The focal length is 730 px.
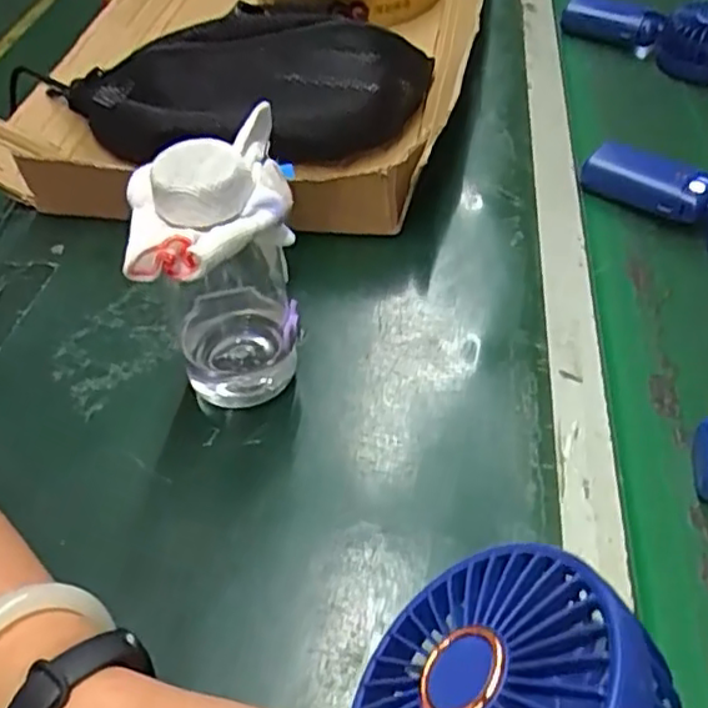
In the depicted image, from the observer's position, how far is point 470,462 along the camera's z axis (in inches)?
15.16

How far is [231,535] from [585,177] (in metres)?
0.365

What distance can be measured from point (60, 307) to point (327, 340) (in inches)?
6.93

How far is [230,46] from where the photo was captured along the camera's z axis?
1.811 feet

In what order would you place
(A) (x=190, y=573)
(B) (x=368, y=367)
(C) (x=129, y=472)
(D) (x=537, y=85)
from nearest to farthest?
(A) (x=190, y=573), (C) (x=129, y=472), (B) (x=368, y=367), (D) (x=537, y=85)

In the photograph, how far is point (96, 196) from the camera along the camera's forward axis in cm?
50.2

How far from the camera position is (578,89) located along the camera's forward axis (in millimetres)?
757

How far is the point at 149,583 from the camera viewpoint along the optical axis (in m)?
0.356

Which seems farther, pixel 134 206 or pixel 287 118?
pixel 287 118

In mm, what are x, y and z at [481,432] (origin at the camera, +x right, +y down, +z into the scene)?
(69, 42, 395)

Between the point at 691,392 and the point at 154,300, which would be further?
the point at 691,392

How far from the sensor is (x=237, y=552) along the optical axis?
36.8 cm

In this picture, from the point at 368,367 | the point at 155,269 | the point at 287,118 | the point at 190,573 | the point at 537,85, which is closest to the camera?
the point at 155,269

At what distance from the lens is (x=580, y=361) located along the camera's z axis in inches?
17.32

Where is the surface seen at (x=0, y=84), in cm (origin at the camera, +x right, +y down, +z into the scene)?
(-92.7, -70.7, 191.6)

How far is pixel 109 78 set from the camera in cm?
56.5

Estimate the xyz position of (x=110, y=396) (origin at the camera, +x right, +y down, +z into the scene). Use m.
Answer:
(-0.143, 0.025, 0.430)

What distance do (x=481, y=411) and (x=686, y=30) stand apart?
480mm

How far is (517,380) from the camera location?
0.420 m

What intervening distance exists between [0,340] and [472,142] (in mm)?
376

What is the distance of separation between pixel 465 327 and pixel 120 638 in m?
0.266

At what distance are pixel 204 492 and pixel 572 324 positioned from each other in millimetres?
251

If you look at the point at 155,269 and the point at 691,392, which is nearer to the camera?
the point at 155,269
